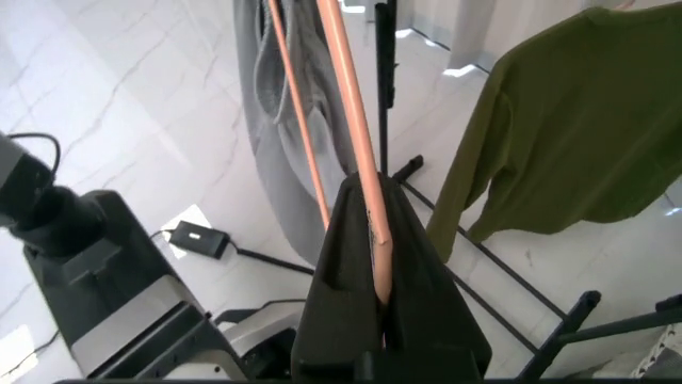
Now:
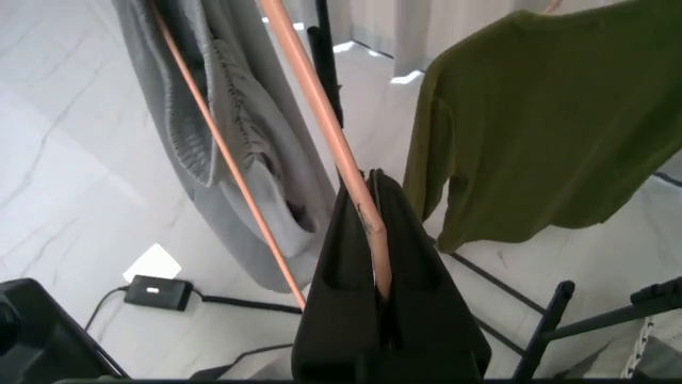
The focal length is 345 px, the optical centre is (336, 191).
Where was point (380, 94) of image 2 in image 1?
[431, 84]
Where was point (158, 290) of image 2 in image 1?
[199, 237]
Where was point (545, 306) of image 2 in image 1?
[566, 311]
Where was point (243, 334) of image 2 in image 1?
[270, 288]
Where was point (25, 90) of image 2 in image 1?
[103, 43]
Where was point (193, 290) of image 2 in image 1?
[230, 242]
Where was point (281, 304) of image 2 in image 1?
[309, 267]
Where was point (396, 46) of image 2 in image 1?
[455, 38]
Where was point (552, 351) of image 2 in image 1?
[567, 353]
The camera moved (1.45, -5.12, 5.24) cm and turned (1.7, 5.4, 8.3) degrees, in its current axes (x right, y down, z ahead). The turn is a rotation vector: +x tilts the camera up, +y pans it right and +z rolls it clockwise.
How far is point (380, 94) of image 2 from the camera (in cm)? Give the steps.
In image 1: (431, 84)
Lens distortion: small
With the camera's turn undone = (431, 84) rotated by (-1.7, -5.4, -8.3) degrees = (381, 87)
Shift in y = 87 - 94 = -7 px, too small to triangulate
Depth by eye ≈ 157.3 cm
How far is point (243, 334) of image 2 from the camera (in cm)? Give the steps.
In image 1: (270, 288)
Lens distortion: small
With the camera's turn undone = (270, 288) rotated by (-1.7, -5.4, -8.3) degrees = (251, 312)
Shift in y = 312 - 334 = -22 px
Pixels from centre = 312 - 191 = 121 px
Depth = (focal length × move down - pixels from centre × move ahead) / shift = (345 × (-5.12) - 121 × 5.24) / (-22) = (-1766.4 - 634.04) / (-22) = -2400.44 / (-22) = 109.1 cm
